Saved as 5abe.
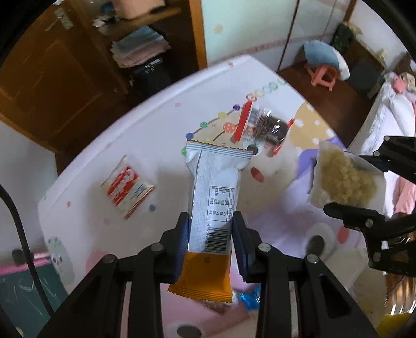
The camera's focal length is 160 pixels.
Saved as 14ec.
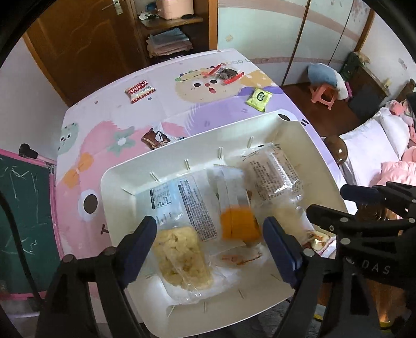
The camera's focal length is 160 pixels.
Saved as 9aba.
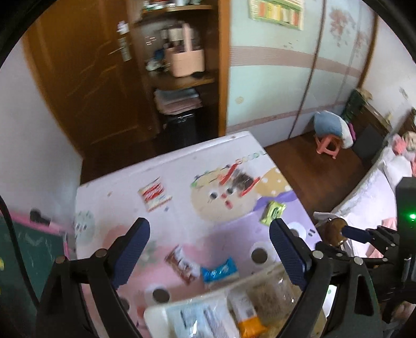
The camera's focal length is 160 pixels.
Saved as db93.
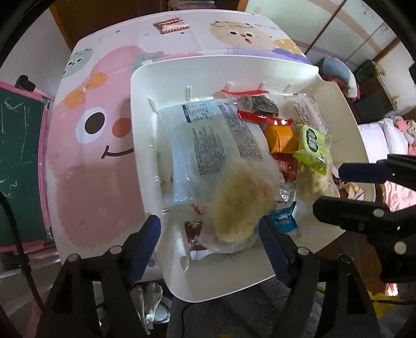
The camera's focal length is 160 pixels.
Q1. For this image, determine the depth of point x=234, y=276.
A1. 5.3 inches

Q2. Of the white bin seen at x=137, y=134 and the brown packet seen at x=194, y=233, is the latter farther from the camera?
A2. yep

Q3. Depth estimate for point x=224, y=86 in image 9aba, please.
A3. 30.1 inches

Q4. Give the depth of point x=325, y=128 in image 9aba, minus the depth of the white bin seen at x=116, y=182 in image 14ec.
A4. 38.5 inches

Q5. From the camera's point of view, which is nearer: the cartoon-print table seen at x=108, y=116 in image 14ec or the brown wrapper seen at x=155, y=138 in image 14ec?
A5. the brown wrapper

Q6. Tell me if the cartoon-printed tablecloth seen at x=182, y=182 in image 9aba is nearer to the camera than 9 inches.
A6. nope

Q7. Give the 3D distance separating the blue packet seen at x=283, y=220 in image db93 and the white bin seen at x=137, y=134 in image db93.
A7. 7.3 inches

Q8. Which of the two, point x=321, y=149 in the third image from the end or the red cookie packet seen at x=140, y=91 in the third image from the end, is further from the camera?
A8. the red cookie packet seen at x=140, y=91 in the third image from the end

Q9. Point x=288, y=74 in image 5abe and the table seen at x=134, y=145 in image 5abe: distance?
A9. 58.9 inches

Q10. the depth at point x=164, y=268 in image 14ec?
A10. 5.9 inches

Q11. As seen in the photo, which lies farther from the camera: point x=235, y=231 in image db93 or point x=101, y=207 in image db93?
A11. point x=101, y=207 in image db93

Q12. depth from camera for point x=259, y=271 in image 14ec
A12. 8.6 inches

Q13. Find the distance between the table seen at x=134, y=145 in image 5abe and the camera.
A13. 10.0 inches

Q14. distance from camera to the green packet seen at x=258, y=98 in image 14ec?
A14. 13.5 inches

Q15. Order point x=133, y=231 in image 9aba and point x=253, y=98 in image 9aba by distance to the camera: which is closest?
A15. point x=133, y=231 in image 9aba

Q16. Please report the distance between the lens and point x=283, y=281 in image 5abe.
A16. 2.0 inches

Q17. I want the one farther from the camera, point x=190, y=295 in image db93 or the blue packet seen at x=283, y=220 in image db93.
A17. the blue packet seen at x=283, y=220 in image db93

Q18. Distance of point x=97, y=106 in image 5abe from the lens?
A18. 39.8 inches

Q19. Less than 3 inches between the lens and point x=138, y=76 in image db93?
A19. nope

